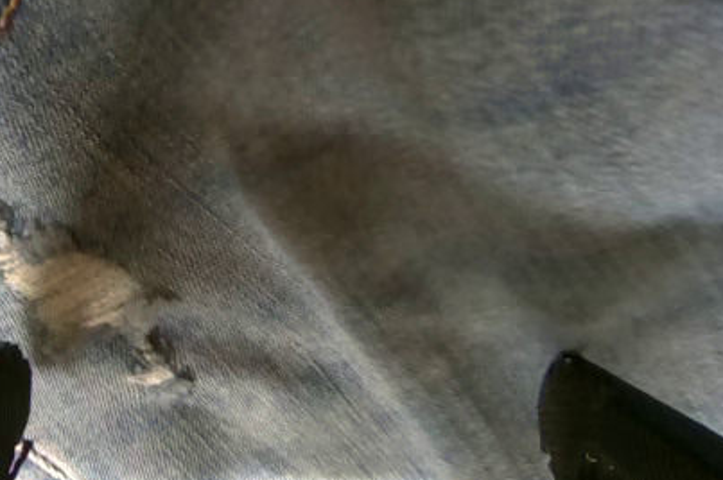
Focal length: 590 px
Is the gripper's aim off the denim at (420, 95) by no more than 20 mm?
=> No
